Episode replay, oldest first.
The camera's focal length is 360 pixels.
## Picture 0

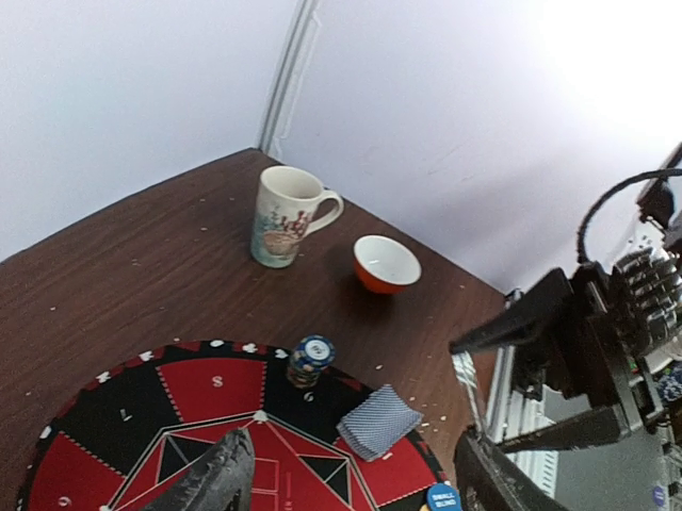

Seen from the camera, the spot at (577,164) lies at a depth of 24 in.
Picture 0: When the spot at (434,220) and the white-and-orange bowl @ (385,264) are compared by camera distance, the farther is the spot at (434,220).
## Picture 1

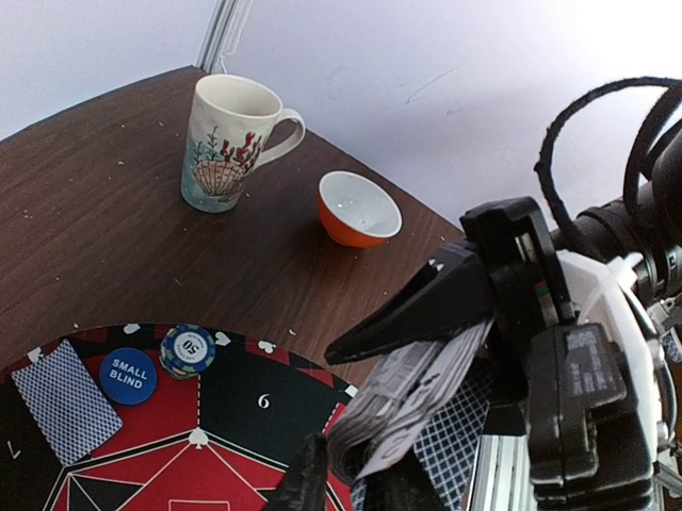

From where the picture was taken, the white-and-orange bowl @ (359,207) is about 19 in away.
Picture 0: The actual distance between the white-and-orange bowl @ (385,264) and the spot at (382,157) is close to 12 in.
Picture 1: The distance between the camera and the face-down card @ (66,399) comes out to 8 in.
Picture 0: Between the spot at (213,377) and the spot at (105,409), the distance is 5 in.
